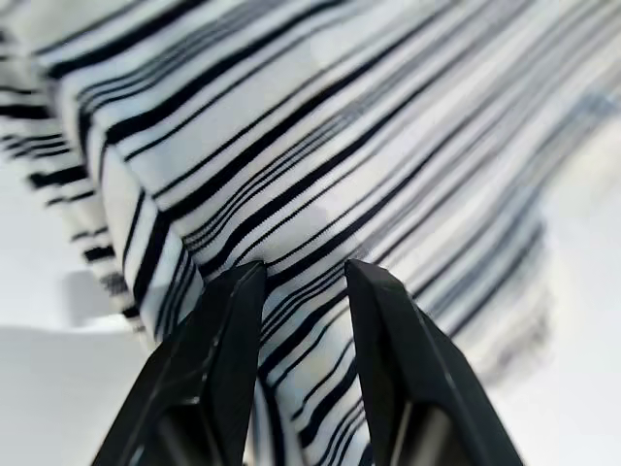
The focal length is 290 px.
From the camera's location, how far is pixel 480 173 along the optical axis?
0.132m

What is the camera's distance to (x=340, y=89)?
0.330 feet

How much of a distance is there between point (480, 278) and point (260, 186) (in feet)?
0.338

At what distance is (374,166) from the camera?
109 mm

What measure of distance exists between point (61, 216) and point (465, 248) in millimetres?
147

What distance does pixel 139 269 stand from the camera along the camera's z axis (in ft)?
0.300

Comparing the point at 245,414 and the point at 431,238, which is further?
the point at 431,238

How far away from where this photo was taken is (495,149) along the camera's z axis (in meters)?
0.134

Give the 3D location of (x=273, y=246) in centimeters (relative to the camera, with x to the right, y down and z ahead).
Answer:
(-1.2, -0.1, 10.0)

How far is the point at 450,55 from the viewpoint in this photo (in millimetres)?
117

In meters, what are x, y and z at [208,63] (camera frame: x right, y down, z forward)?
(-0.030, -0.055, 0.086)

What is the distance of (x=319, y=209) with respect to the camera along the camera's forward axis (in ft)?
0.339

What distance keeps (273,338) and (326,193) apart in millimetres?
55

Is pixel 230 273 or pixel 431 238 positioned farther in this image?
pixel 431 238

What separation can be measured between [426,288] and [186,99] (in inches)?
4.26

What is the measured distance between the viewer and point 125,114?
0.085 m

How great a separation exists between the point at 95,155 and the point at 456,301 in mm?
139

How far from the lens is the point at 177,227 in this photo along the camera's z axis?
9.2 cm

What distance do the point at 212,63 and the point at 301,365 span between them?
101 millimetres

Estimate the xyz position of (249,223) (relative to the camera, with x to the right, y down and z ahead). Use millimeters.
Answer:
(-20, -9, 97)

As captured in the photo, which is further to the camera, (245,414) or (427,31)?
(427,31)
